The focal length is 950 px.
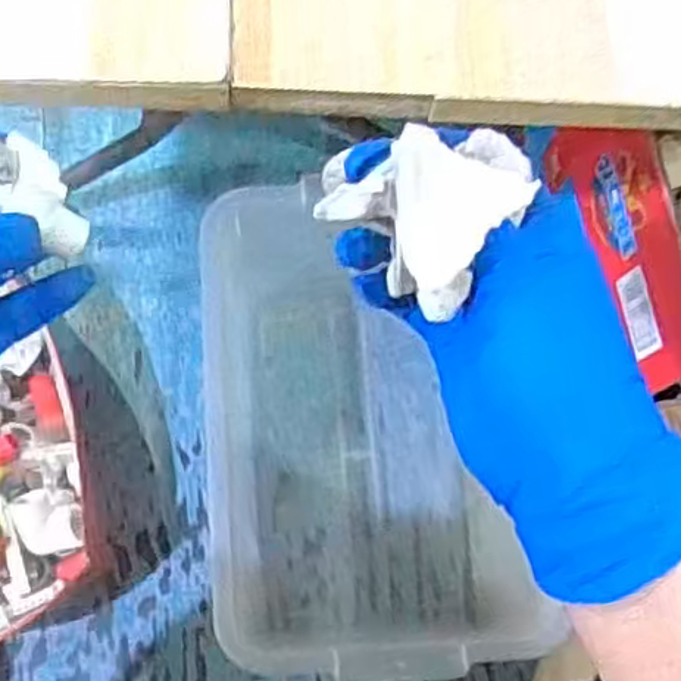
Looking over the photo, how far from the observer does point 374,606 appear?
2.486ft

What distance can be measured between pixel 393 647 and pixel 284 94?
36.3cm

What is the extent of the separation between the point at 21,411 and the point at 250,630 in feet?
0.851

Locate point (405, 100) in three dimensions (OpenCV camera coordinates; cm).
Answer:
(2.6, -9.6, 38.6)

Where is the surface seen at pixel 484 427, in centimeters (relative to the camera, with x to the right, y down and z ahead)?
(4.3, 2.6, 28.8)

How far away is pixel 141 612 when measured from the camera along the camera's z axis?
0.745 metres

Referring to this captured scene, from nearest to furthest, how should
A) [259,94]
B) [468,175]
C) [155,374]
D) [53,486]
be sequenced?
1. [468,175]
2. [259,94]
3. [53,486]
4. [155,374]

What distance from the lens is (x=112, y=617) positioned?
29.09 inches

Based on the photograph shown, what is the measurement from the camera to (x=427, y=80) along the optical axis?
384 mm

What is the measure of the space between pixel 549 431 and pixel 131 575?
1.828ft

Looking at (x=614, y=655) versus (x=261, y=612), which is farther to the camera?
(x=261, y=612)

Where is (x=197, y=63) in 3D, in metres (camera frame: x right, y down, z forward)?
(-0.056, -0.109, 0.377)

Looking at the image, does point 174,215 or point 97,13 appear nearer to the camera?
point 97,13

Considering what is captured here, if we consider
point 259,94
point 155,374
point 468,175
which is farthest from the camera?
point 155,374

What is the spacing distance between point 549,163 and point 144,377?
378 mm

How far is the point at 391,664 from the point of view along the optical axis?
23.20 inches

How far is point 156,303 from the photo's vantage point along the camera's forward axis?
0.836 meters

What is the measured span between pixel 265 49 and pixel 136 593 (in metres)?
0.505

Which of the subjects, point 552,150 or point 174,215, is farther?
point 174,215

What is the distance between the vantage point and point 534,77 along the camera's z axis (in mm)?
390

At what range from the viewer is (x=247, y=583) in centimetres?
75.0

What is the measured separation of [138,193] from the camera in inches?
34.24

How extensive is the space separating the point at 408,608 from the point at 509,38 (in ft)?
1.620
